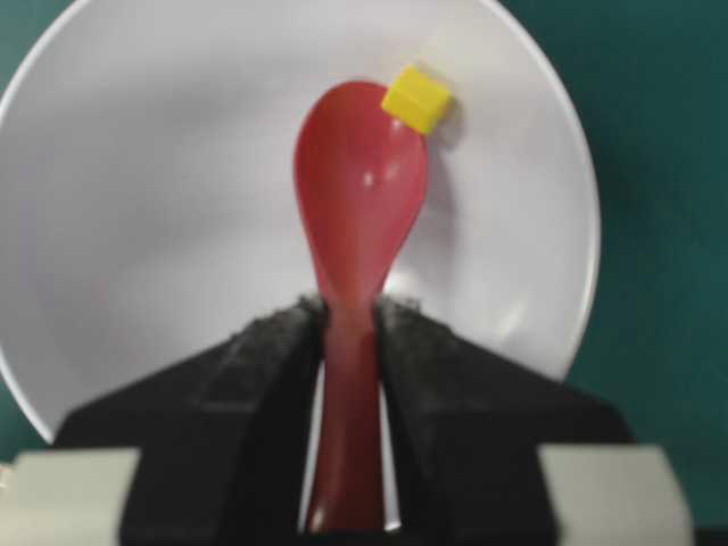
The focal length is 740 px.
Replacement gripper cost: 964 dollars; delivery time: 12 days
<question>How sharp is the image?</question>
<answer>Somewhat soft and blurry.</answer>
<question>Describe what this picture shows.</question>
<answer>A gripper with dark fingers holds a red spoon over a white bowl, with a small yellow block near the spoon's tip, all against a dark green surface.</answer>
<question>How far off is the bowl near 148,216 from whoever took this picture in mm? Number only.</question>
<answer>219</answer>
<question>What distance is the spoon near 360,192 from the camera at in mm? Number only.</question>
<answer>185</answer>
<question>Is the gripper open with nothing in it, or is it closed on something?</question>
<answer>It is closed on something.</answer>
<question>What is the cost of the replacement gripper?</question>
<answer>The replacement gripper costs 964 dollars.</answer>
